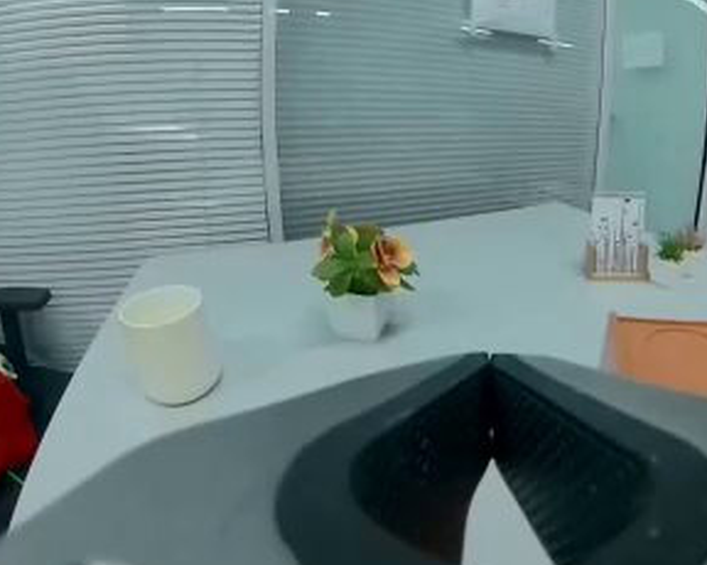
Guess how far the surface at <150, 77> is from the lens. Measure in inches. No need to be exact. About 30 inches
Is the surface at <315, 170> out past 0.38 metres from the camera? Yes
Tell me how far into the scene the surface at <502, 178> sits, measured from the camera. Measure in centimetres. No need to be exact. About 102 centimetres
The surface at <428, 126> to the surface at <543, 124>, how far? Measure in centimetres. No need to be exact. About 40 centimetres
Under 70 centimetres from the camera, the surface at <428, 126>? No
